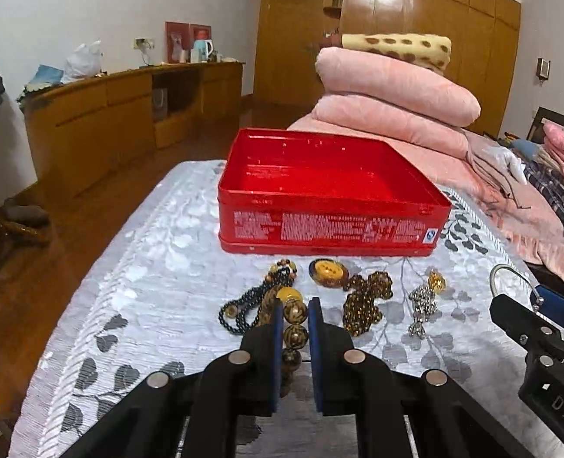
Please verify whether the lens is less than 0.3 m from the grey leaf-patterned worktop located at [143, 289].
yes
Would you say the spot at [313, 456] or the spot at [134, 120] is farther from the camera?
The spot at [134, 120], it's more distant.
Need the farther of the spot at [293, 145] and the spot at [347, 58] from the camera.
The spot at [347, 58] sits farther back.
